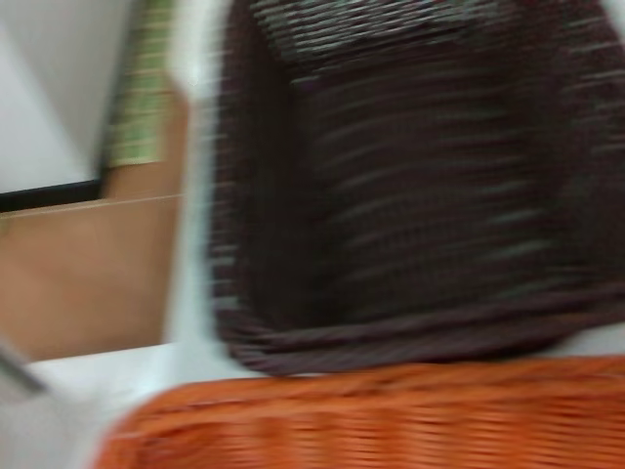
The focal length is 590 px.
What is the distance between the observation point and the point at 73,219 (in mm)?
1168

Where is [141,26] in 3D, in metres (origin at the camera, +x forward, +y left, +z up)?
(1.519, 0.453, 0.532)

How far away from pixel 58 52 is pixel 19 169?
9.90 inches

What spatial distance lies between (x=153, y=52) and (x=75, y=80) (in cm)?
29.2

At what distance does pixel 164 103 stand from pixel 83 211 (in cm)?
32.2

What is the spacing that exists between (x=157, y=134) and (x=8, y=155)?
0.956ft

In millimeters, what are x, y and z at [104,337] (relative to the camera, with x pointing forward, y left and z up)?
(1000, 361, -171)

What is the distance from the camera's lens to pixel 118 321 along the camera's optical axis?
3.339 ft

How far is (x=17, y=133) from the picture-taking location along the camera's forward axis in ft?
3.74

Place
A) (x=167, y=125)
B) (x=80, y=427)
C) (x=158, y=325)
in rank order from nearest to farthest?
(x=80, y=427) < (x=158, y=325) < (x=167, y=125)

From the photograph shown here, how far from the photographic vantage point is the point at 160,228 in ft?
3.69

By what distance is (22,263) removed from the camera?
1.12 m

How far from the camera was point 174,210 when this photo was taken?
3.759 ft

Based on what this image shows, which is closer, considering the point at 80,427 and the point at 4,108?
the point at 80,427

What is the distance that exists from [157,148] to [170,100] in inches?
5.78

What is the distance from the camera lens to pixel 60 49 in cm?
115.8

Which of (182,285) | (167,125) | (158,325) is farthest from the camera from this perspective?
(167,125)

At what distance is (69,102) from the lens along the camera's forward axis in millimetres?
1180

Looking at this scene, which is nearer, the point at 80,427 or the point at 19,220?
the point at 80,427

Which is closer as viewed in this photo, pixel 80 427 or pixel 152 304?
pixel 80 427

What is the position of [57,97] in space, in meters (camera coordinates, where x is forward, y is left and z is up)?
(1.139, 0.500, 0.265)

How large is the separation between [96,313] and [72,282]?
0.294ft

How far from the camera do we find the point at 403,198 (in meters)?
0.46
